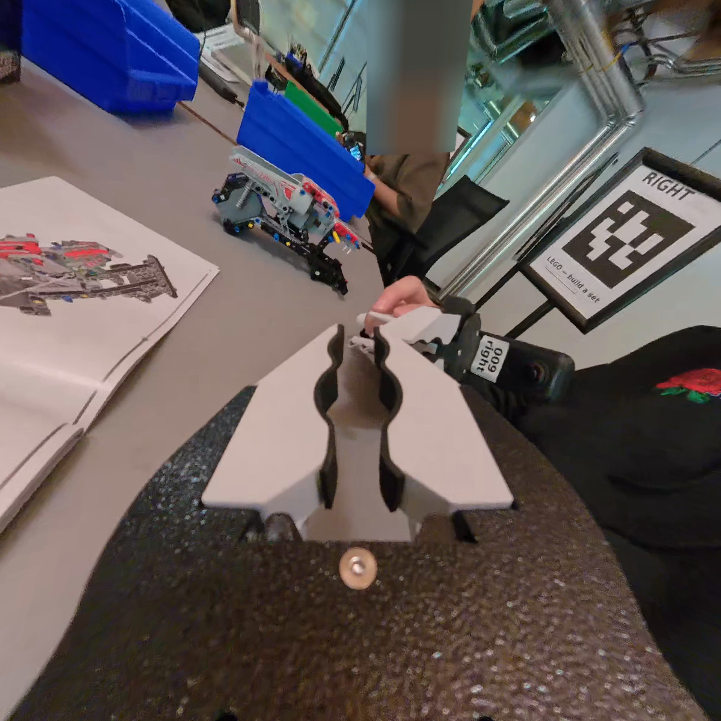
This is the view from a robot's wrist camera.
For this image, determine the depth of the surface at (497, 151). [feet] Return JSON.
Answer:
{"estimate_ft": 13.6}
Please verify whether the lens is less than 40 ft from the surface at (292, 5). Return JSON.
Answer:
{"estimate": true}
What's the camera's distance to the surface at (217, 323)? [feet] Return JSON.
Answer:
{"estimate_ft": 0.8}
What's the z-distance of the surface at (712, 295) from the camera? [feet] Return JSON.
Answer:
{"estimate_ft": 6.8}
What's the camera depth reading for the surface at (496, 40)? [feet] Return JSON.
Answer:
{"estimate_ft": 12.5}
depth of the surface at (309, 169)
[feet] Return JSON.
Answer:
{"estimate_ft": 2.0}
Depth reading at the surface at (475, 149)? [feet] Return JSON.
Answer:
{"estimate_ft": 14.1}
